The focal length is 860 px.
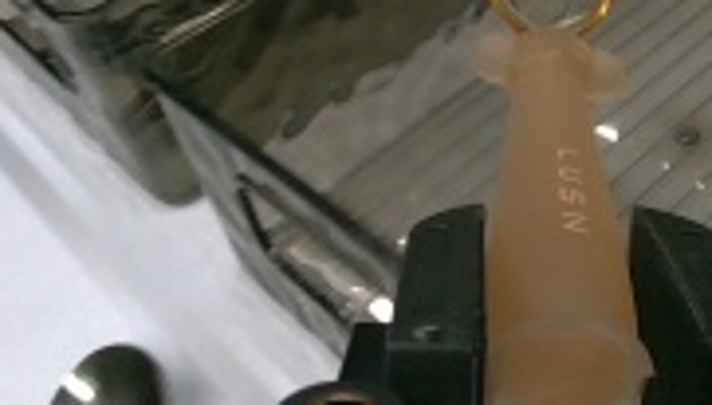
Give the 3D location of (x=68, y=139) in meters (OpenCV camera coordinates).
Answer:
(-0.102, -0.023, 0.325)

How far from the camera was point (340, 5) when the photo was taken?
0.247 meters

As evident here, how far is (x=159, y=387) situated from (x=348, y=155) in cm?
9.7

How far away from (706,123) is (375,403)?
232 millimetres

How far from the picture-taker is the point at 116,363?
0.223 m

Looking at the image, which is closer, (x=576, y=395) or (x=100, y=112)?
(x=576, y=395)

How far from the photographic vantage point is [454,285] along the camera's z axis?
0.081 m

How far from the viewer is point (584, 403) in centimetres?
8.1

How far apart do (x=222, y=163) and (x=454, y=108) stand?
4.38 inches

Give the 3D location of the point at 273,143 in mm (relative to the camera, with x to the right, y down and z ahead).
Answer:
(-23, -17, 256)

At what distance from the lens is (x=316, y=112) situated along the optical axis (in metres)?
0.261

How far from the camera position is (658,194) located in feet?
0.821

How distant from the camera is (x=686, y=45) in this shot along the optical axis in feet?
0.961

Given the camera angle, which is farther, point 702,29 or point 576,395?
point 702,29

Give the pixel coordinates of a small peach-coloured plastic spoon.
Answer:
[556,194]

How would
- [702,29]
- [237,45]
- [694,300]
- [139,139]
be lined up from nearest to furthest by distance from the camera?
[694,300], [237,45], [139,139], [702,29]

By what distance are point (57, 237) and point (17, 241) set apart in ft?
0.044

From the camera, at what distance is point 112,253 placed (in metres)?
0.282
